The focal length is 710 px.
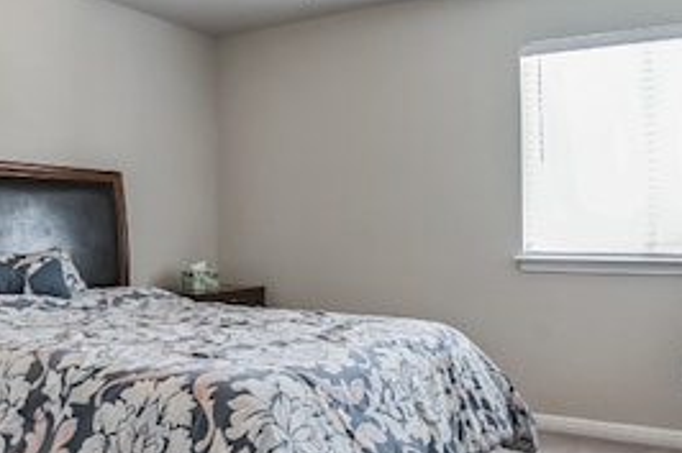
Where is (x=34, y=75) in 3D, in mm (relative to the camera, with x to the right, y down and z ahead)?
(-1662, -818, 3674)

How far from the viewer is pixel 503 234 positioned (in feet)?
13.1

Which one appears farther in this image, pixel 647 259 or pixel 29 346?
pixel 647 259

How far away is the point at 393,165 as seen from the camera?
14.1ft

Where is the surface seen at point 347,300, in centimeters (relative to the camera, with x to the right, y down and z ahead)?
(2, 46, 446)

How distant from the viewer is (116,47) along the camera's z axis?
4.16 metres

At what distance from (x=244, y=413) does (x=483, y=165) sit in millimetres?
2699

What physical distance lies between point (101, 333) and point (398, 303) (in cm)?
216

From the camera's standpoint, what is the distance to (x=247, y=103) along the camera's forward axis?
15.8 ft

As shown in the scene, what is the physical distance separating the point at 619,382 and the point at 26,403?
9.43ft

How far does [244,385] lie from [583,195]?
104 inches

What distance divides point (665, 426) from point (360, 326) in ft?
6.08

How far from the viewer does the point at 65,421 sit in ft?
6.23

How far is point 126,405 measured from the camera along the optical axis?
1.81 meters

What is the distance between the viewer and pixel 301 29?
459 centimetres

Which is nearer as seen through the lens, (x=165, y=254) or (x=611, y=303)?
(x=611, y=303)

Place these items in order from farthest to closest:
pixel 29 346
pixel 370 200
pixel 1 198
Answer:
pixel 370 200
pixel 1 198
pixel 29 346

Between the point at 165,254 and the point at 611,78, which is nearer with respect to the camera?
the point at 611,78

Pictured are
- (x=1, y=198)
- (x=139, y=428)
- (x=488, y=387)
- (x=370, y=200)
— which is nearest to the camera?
(x=139, y=428)

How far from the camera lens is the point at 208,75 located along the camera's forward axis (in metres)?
4.89

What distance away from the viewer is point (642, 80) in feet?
12.1

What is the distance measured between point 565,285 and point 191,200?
94.7 inches

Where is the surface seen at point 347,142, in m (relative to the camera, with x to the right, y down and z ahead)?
(0.02, -0.53, 4.43)
